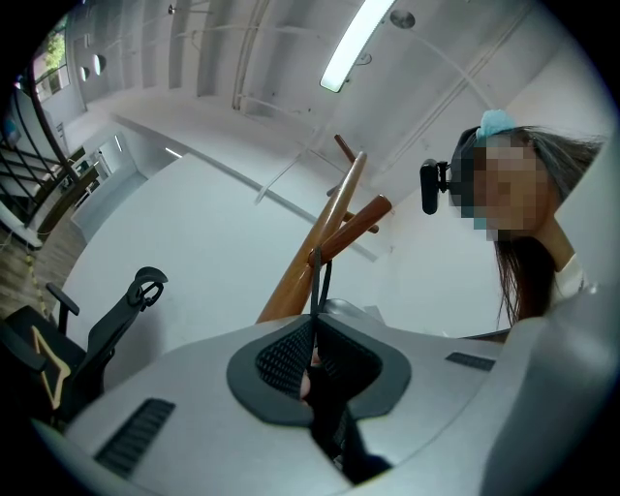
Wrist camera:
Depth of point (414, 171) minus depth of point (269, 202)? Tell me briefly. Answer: Close to 20 centimetres.
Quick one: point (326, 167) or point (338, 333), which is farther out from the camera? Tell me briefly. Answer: Point (326, 167), by depth.
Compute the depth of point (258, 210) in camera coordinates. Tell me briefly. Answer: It's about 108 centimetres away.
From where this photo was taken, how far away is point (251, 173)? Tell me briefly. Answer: The camera is 116 centimetres from point (251, 173).
